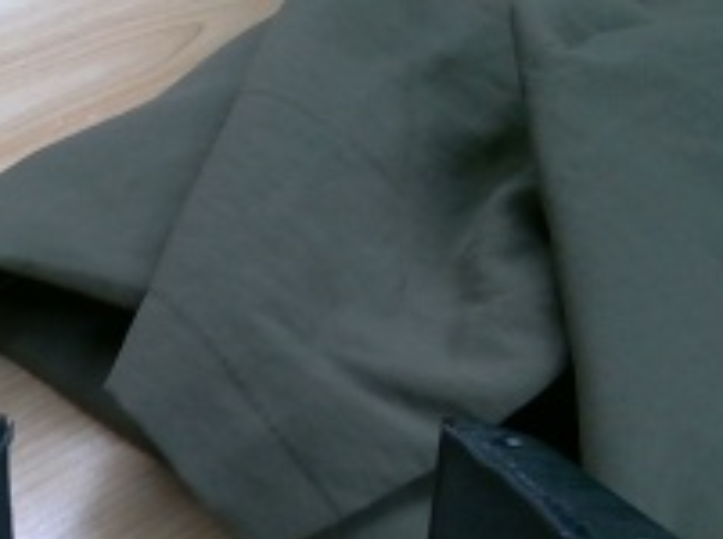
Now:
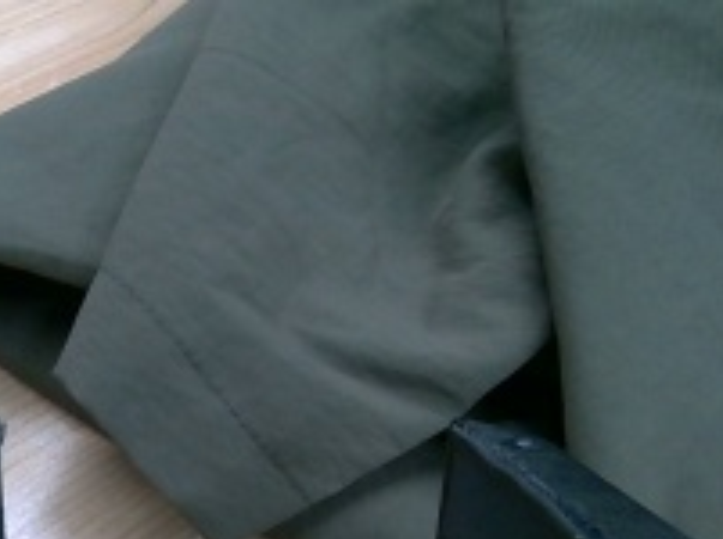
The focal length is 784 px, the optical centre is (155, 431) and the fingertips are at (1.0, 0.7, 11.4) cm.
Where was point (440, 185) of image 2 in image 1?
[462, 223]
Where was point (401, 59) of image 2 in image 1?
[425, 105]
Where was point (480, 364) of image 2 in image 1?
[500, 390]
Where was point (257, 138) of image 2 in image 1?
[295, 174]
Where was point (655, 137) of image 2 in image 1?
[664, 184]
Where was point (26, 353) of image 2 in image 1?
[71, 370]
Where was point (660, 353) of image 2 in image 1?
[669, 383]
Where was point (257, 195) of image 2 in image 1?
[294, 228]
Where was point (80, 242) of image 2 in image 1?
[130, 266]
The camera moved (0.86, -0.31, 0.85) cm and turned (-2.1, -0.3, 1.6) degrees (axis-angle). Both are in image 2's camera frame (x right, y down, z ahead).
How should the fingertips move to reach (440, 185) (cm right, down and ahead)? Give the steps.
In image 1: (462, 223)
Lens distortion: small
Without the rotation = (462, 223) rotated by (2.1, 0.3, -1.6) degrees = (464, 183)
Shift in x = 464 - 440 = 24 px
Pixels from centre = 464 - 155 = 309 px
Depth = (focal length × move right - pixels from centre × move ahead) / shift = (784 × 0.86 - 309 × 0.85) / 24 = (674.24 - 262.65) / 24 = 411.59 / 24 = 17.1 cm
Right of the camera = (x - centre x) × depth / focal length = (440 - 155) × 17.1 / 784 = 6.2 cm
Down from the camera = (y - centre y) × depth / focal length = (185 - 431) × 17.1 / 784 = -5.4 cm
From the fingertips = (right, down, depth) - fingertips = (6.2, -5.4, 17.1) - (1.0, 0.7, 11.4) = (5.2, -6.1, 5.7) cm
Between the fingers? no
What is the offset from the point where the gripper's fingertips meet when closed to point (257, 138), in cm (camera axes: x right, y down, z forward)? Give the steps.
In image 1: (295, 174)
Lens distortion: small
Without the rotation = (295, 174) rotated by (2.1, 0.3, -1.6) degrees = (293, 138)
Shift in x = 293 - 257 = 36 px
Pixels from centre = 293 - 155 = 138 px
Depth = (focal length × move right - pixels from centre × move ahead) / shift = (784 × 0.86 - 138 × 0.85) / 36 = (674.24 - 117.3) / 36 = 556.94 / 36 = 15.5 cm
Right of the camera = (x - centre x) × depth / focal length = (257 - 155) × 15.5 / 784 = 2.0 cm
Down from the camera = (y - centre y) × depth / focal length = (138 - 431) × 15.5 / 784 = -5.8 cm
From the fingertips = (right, down, depth) - fingertips = (2.0, -5.8, 15.5) - (1.0, 0.7, 11.4) = (1.0, -6.5, 4.1) cm
Between the fingers? no
